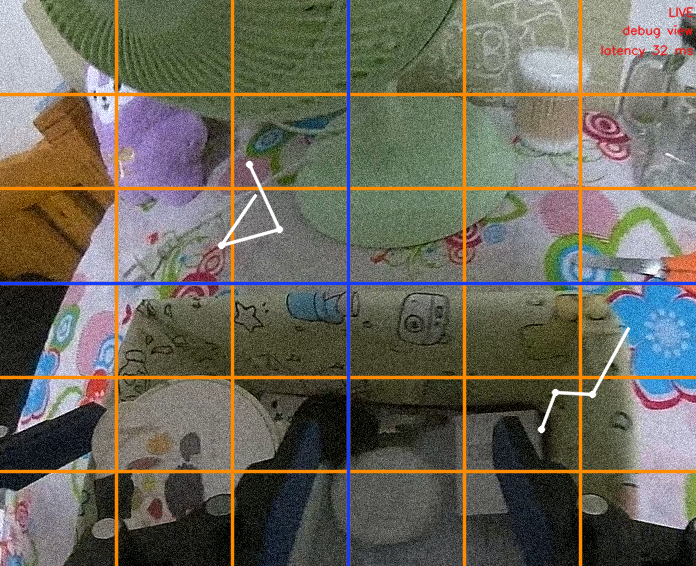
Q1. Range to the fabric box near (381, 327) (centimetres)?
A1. 13.4 centimetres.

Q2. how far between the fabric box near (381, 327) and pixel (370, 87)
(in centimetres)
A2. 10.8 centimetres.

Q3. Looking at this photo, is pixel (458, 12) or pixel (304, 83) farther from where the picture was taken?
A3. Pixel (458, 12).

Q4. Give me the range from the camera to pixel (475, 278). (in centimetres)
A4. 24.0 centimetres.

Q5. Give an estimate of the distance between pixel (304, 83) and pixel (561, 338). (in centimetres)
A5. 13.9 centimetres.

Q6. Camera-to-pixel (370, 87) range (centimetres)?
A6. 16.7 centimetres.

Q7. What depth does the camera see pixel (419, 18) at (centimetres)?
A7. 12.4 centimetres.

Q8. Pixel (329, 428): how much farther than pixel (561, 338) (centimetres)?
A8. 5.9 centimetres.

